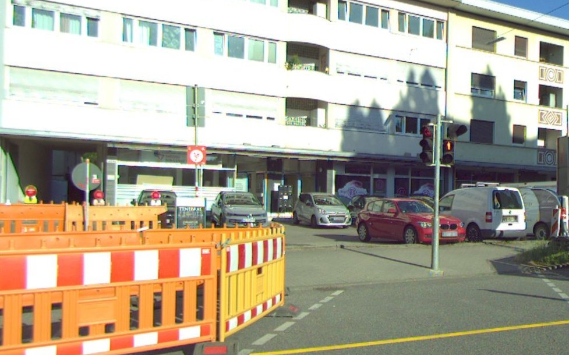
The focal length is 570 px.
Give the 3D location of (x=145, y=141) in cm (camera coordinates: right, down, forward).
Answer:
(-583, -148, 2613)

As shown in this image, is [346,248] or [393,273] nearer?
[393,273]

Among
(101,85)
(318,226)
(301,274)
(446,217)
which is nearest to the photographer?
(301,274)

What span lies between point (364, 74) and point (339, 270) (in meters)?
21.6

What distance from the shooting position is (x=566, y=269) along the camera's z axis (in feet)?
37.6

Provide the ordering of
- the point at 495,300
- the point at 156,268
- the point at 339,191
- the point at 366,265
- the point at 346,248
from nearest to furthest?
the point at 156,268 < the point at 495,300 < the point at 366,265 < the point at 346,248 < the point at 339,191

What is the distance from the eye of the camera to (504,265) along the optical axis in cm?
1249

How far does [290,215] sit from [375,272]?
60.1 ft

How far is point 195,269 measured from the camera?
18.9 feet

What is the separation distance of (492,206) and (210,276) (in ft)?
43.6

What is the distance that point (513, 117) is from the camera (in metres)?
35.2

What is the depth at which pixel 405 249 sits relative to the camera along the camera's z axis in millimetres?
14291

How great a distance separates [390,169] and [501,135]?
853 cm

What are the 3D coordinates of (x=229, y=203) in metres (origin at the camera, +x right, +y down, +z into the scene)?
(-2.02, 0.99, 22.66)

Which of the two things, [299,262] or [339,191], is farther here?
[339,191]

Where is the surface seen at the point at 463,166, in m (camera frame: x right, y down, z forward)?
(11.34, -0.68, 35.16)

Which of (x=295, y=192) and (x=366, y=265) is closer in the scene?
(x=366, y=265)

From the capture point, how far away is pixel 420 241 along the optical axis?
51.8ft

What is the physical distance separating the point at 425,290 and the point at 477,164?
88.0 ft

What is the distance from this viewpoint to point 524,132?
35.4 metres

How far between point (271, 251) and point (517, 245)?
10593 millimetres

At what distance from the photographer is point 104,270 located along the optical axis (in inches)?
208

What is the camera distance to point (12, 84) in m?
25.4
